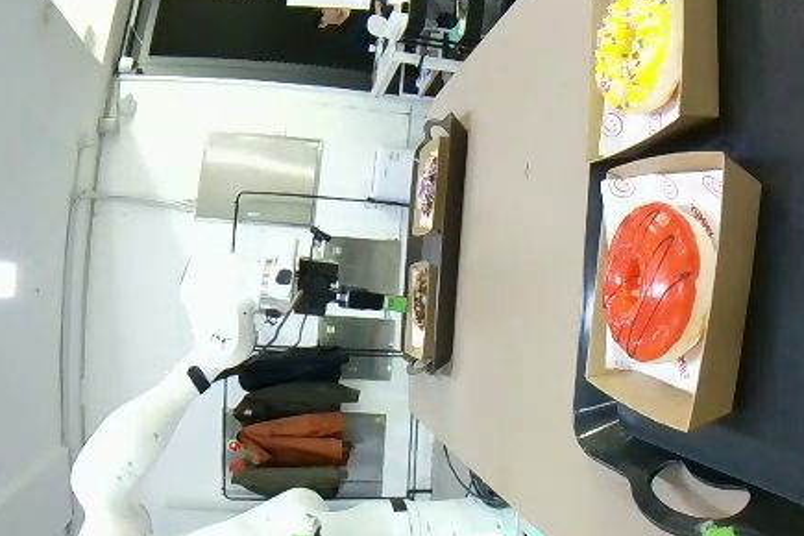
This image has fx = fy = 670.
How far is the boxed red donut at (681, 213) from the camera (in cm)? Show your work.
True size ~ 15.3 cm
Edges: (661, 422), (684, 153)
Apparent size = sqrt((684 - 661)**2 + (422 - 153)**2) = 270 px
Depth = focal length * true size / apparent size = 670 * 15.3 / 270 = 38.0 cm
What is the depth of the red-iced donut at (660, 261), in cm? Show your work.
True size ~ 8.9 cm
Edges: (652, 360), (664, 205)
Apparent size = sqrt((664 - 652)**2 + (360 - 205)**2) = 155 px
Depth = focal length * true size / apparent size = 670 * 8.9 / 155 = 38.5 cm
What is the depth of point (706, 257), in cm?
33.6
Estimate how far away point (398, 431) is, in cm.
466.9
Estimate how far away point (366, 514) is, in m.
1.084
